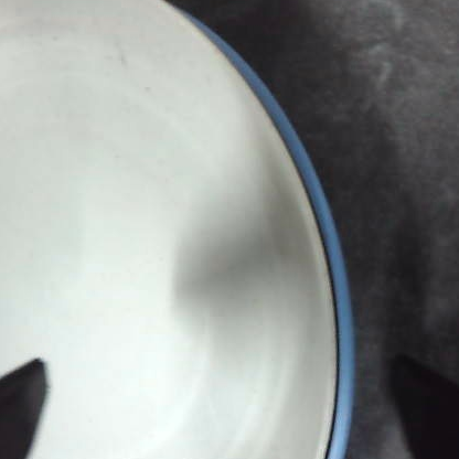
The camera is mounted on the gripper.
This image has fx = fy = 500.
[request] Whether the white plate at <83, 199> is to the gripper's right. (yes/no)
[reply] no
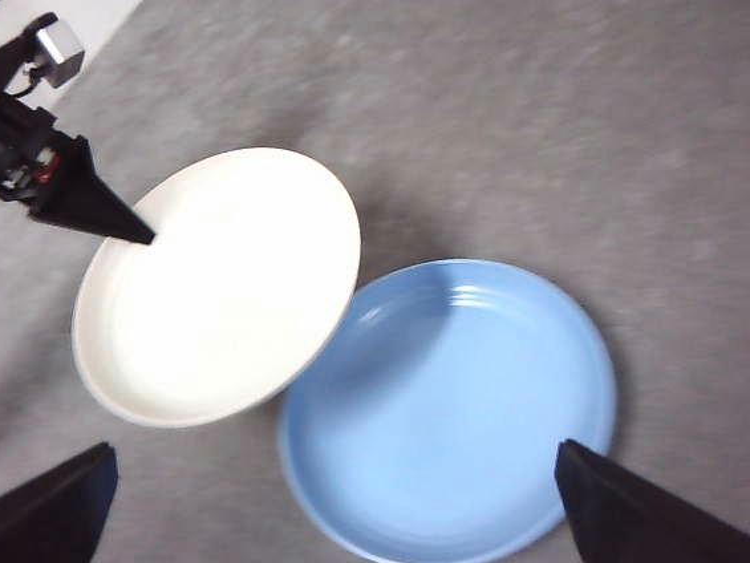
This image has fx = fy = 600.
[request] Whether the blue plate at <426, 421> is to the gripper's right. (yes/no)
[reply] yes
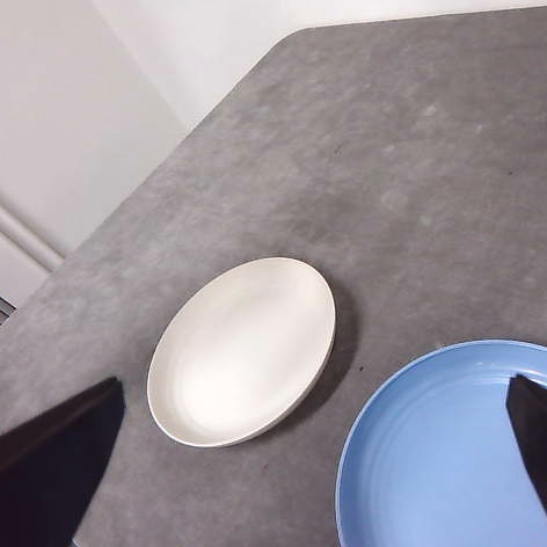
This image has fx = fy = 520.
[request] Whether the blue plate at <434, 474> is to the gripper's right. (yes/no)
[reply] yes
